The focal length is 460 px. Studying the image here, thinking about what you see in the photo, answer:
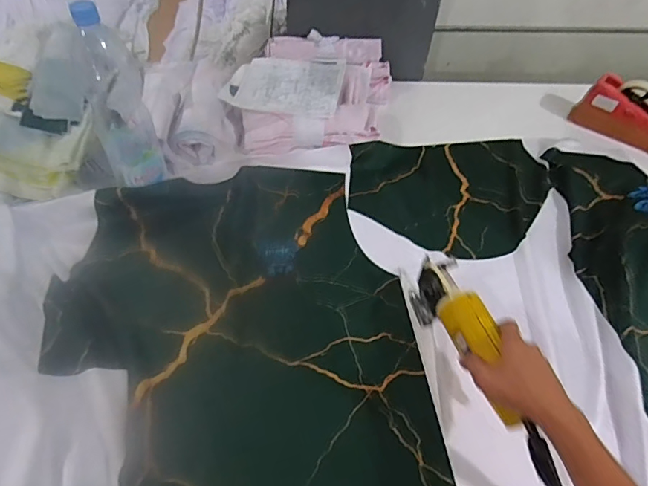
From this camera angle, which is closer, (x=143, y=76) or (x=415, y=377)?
(x=415, y=377)

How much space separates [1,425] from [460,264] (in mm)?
669

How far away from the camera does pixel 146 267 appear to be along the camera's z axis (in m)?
0.741

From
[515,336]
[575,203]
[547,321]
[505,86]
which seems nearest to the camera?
[515,336]

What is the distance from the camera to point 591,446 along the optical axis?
1.430 ft

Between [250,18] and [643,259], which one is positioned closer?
[643,259]

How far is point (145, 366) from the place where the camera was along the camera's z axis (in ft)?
2.083

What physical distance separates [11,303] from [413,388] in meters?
0.555

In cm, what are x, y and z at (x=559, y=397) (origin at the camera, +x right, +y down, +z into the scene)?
(24.6, 16.1, 48.6)

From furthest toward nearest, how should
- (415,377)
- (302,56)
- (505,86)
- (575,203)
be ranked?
(505,86) → (302,56) → (575,203) → (415,377)

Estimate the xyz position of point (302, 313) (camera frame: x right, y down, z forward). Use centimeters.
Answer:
(-3.4, 10.9, 72.1)

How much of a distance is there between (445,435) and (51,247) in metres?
0.658

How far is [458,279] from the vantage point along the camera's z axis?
761mm

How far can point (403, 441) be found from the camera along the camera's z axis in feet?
1.995

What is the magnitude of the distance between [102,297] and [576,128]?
996 mm

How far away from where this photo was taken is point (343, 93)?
0.971m

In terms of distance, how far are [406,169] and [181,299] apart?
1.587ft

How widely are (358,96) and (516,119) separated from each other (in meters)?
0.385

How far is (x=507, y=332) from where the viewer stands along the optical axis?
1.857 feet

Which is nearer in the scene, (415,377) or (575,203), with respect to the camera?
(415,377)

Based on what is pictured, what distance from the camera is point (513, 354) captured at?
0.524 metres

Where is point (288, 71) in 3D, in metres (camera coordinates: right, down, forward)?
(-0.075, -0.365, 0.990)

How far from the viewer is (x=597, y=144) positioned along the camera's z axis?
992mm
